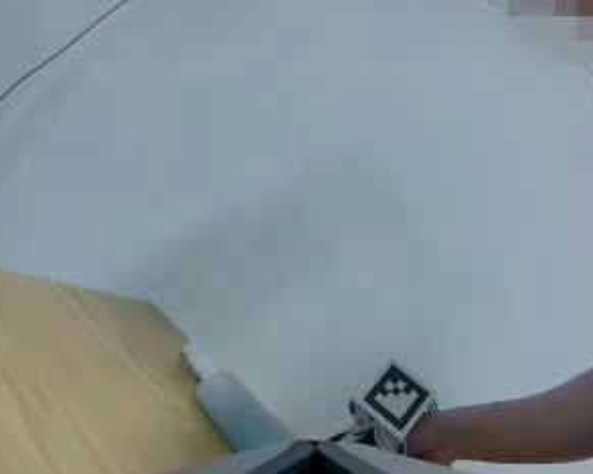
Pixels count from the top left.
I'm trying to tell which is farther from the camera, pixel (239, 286) or pixel (262, 132).

pixel (262, 132)

In this image, which is closer: pixel (260, 282) or pixel (37, 379)?

pixel (37, 379)

Pixel (330, 61) nearer to the lens than pixel (29, 286)? Reply YES or NO.

NO

What distance separates pixel (260, 282) from pixel (37, 379), in cm? Leave out the unit.

44.4

What's the z-distance of pixel (199, 102) from the camera, in cm? Leave out the unit.

76.4

Judging from the image, how far is pixel (29, 286) from pixel (199, 102), in cm? Leave out the unit.

61.2

